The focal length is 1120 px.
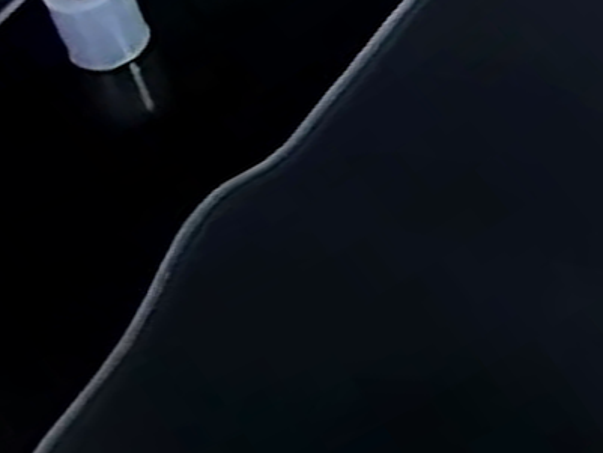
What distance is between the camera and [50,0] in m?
0.92

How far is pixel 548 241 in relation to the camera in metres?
0.67

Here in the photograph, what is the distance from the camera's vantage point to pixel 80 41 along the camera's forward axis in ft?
3.07

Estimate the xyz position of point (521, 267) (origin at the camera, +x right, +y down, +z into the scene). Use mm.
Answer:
(134, 25, 674)

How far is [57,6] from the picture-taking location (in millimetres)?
921

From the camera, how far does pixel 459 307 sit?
68.1 centimetres

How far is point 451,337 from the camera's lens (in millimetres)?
679

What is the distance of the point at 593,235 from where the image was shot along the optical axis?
66.8cm

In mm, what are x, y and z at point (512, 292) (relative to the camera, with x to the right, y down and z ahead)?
(128, 40, 673)

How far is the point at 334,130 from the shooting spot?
2.686 feet

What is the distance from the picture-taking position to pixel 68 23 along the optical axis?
0.93 meters
